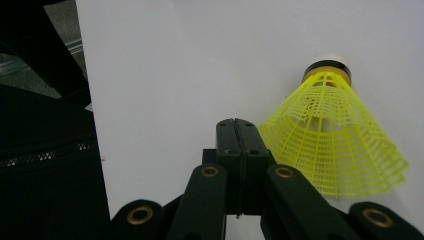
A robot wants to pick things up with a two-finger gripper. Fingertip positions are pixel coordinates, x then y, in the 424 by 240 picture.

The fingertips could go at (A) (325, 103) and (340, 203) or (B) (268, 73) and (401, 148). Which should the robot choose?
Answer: B

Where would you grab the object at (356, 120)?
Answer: [[307, 62], [323, 146]]

